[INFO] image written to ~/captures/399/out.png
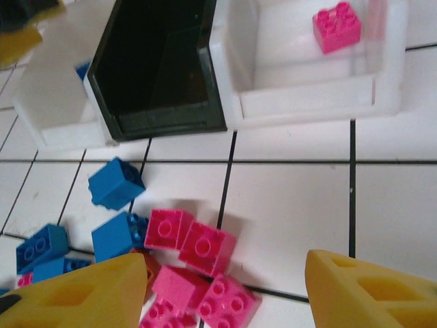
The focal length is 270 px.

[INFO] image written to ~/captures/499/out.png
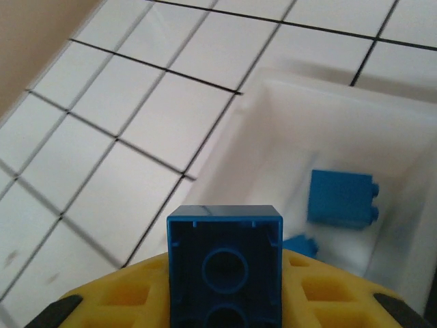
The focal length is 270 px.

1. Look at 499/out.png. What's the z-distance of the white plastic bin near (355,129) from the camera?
0.167 m
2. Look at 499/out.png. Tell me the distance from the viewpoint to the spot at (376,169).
0.192 m
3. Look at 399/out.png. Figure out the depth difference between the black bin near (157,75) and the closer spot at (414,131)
0.128 m
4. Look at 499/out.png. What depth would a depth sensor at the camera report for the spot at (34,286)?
0.258 m
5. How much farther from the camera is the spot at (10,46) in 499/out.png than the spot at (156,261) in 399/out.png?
0.179 m
